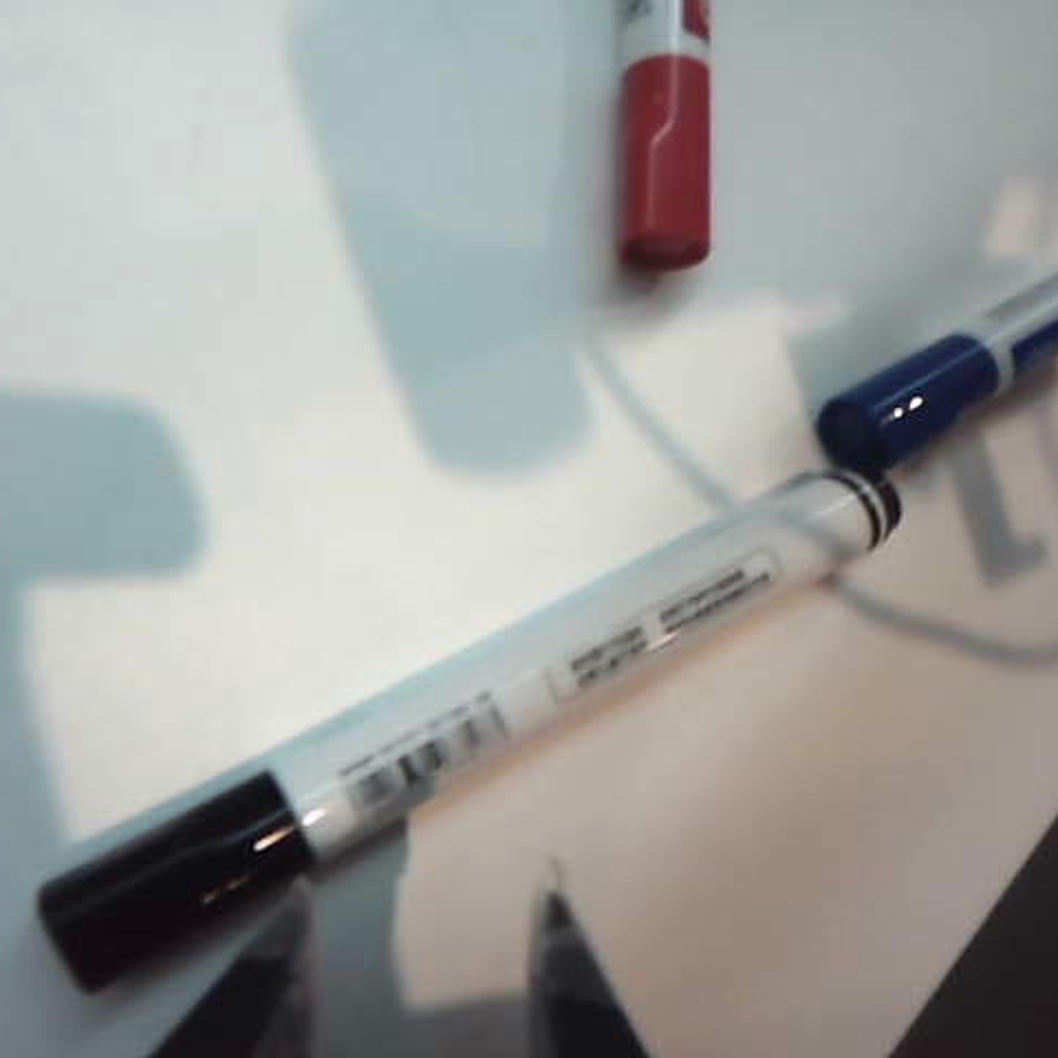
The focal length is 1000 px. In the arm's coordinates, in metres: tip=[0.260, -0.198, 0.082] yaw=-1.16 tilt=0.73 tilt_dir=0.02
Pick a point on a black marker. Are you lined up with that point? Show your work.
Black marker: at (461, 717)
Spot straight below the gripper: (350, 859)
Error right in the image ≈ 0.015 m
Error up in the image ≈ 0.019 m
Image right, in the arm's axes = (cos(yaw), sin(yaw)) = (cos(-1.16), sin(-1.16)) = (0.399, -0.917)
Image up, in the arm's axes = (-sin(yaw), cos(yaw)) = (0.917, 0.399)
Move = error right · image right + error up · image up = 0.015 · (0.399, -0.917) + 0.019 · (0.917, 0.399) = (0.023, -0.006) m
Goal = tip + move = (0.260, -0.198) + (0.023, -0.006) = (0.283, -0.204) m
Distance to move = √(0.023² + (-0.006)²) = 0.024 m
Lined up (within 0.02 m)? 0.024 ≥ 0.02, so no
